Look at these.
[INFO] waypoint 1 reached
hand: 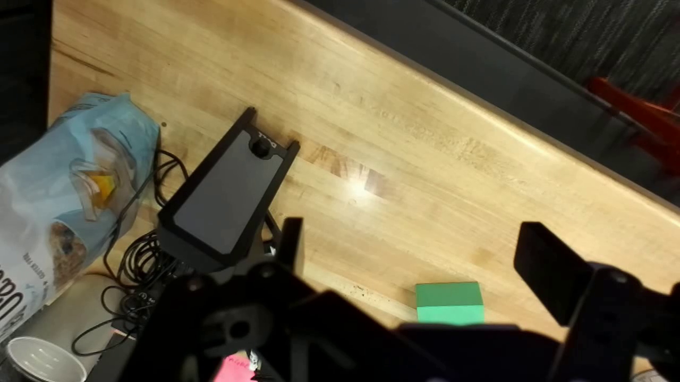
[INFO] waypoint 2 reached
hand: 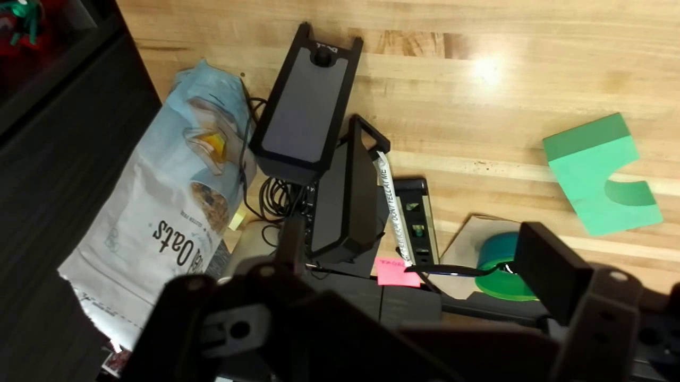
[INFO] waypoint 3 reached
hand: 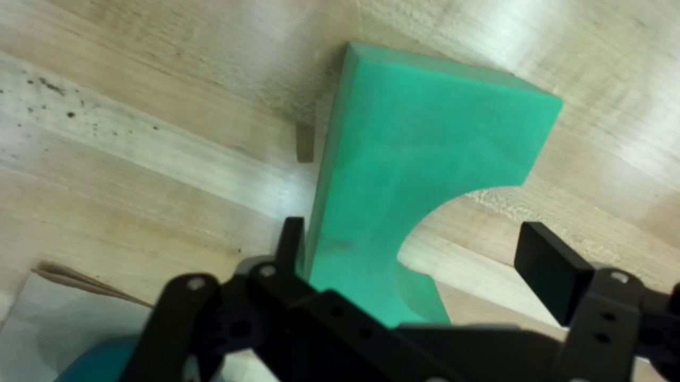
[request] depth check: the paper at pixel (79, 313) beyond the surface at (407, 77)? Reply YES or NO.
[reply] YES
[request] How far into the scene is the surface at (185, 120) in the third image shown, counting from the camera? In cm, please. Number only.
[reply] 17.1
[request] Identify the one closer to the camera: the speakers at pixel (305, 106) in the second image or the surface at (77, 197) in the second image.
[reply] speakers at pixel (305, 106) in the second image
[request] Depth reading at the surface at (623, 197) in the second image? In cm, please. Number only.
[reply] 45.0
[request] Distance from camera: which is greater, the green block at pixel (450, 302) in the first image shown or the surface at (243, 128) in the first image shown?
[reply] green block at pixel (450, 302) in the first image shown
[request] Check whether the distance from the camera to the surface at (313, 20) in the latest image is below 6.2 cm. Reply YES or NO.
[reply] NO
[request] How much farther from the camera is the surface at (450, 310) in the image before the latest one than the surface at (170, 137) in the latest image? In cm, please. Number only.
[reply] 233.3
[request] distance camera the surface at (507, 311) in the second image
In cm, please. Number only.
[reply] 283.9
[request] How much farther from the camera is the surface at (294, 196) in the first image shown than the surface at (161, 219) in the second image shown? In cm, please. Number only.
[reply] 8.0
